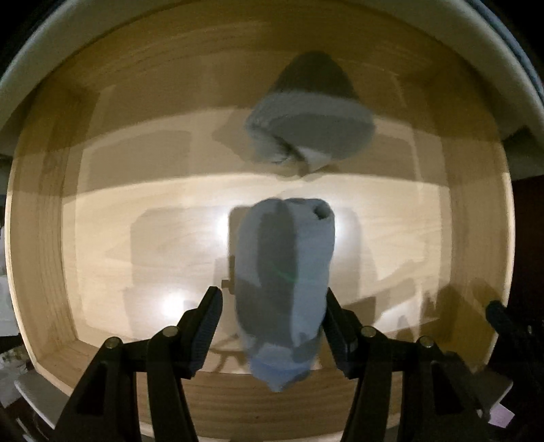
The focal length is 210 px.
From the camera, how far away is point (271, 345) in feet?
0.309

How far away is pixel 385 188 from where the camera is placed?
0.495 feet

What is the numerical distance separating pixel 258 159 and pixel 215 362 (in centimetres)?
16.8

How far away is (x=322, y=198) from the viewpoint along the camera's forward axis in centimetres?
15.0

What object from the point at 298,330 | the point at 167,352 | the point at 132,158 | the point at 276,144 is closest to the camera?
the point at 167,352

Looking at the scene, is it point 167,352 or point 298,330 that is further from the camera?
point 298,330

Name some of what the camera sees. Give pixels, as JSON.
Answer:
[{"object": "wooden drawer", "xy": [44, 238]}]

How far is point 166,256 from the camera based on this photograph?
147mm

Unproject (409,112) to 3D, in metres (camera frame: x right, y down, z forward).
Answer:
(0.142, -0.122, 0.150)

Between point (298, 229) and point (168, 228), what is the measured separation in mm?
105

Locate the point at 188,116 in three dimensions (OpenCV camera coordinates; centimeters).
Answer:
(-6.8, -9.7, 14.6)

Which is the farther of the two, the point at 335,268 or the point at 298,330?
the point at 335,268

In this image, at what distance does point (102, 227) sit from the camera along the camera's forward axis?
0.475ft

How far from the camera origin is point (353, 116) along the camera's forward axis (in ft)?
0.362

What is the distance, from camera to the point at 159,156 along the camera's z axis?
0.479ft

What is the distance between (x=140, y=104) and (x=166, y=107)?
34 millimetres

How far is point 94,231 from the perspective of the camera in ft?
0.473

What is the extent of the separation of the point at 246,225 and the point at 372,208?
0.103 m
